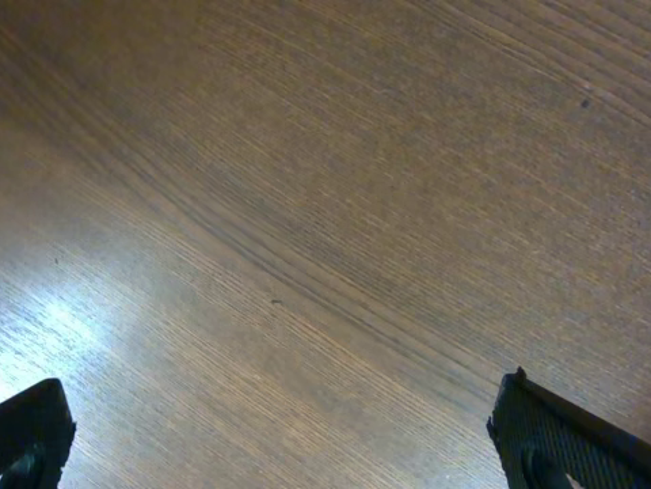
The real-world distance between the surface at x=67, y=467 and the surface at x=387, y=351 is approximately 0.25 metres.
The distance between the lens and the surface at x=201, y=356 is 0.27 metres.
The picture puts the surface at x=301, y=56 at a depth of 0.25 metres.
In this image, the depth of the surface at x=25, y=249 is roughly 0.29 metres.
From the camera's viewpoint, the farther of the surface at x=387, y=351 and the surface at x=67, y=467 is the surface at x=67, y=467.
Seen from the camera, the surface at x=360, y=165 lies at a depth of 0.25 metres.
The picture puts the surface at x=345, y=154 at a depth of 0.25 metres.
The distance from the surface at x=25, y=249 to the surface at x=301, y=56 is 0.23 metres.
